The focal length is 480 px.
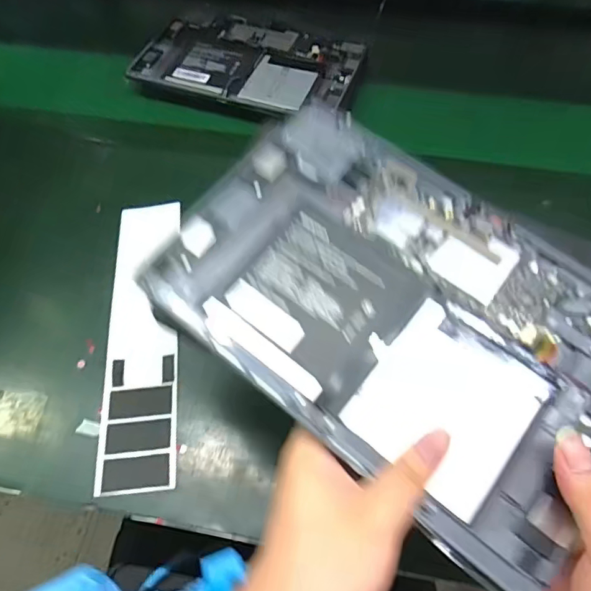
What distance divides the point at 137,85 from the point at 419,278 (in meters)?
0.457

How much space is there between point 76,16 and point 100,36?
5.8cm

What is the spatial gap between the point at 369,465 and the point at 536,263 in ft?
0.492

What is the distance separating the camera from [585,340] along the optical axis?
0.261 metres

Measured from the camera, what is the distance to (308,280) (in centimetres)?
27.4

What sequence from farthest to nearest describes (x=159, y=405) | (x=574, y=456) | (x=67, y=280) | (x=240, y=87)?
(x=67, y=280) > (x=240, y=87) > (x=159, y=405) > (x=574, y=456)

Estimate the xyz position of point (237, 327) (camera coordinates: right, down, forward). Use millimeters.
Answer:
(-32, 18, 264)

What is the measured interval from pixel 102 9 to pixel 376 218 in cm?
105.0

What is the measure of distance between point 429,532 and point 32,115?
0.601 meters

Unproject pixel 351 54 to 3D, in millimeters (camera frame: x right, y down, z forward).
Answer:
(67, -289, 580)

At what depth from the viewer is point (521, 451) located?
24.1 cm

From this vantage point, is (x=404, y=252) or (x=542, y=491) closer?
(x=542, y=491)

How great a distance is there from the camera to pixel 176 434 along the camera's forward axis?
1.215 feet

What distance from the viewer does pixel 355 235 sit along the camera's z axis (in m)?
0.287

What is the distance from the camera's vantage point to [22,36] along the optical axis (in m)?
1.007

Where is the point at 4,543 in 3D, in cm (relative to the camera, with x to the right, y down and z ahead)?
(-61.4, 52.3, 100.9)

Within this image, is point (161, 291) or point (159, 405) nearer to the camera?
point (161, 291)

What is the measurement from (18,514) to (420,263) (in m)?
1.118

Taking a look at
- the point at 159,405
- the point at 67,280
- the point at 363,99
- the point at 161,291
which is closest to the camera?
the point at 161,291

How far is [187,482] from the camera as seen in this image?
1.161 ft

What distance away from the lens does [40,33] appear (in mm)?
1017

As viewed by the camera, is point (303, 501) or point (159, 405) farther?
point (159, 405)

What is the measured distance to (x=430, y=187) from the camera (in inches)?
11.66
